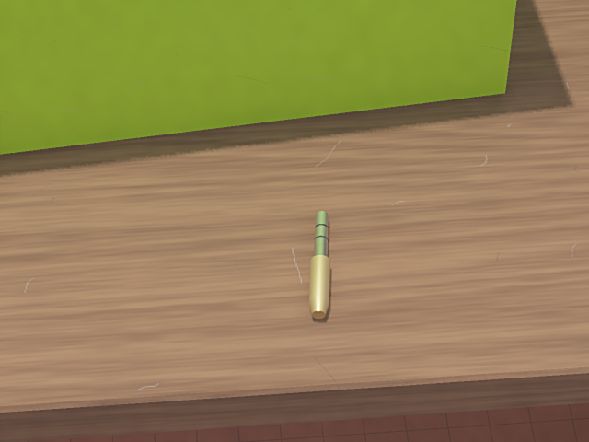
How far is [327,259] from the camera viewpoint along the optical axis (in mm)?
831

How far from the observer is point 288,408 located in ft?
2.63

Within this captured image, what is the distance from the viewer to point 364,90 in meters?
0.89

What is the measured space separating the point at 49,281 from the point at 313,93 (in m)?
0.17

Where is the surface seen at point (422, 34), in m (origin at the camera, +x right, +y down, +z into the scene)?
(0.064, -0.092, 0.870)

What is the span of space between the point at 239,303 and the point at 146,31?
0.14m

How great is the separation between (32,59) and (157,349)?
0.15 m

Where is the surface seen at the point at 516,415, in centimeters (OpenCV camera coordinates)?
(23.2, 20.4, 183.6)

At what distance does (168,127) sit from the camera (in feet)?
2.92

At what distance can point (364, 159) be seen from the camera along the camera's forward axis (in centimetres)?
88.4

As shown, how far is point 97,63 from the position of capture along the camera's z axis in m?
0.85

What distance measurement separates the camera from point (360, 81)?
88.8cm

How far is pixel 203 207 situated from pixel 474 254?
5.30 inches

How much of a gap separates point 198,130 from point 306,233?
8.7 centimetres

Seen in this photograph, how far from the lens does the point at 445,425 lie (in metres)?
1.83

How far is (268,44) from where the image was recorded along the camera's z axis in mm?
858

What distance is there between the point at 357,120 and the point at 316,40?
5.9 centimetres

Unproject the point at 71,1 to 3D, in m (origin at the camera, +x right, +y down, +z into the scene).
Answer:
(-0.104, -0.102, 0.817)

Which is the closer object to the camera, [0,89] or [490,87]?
[0,89]
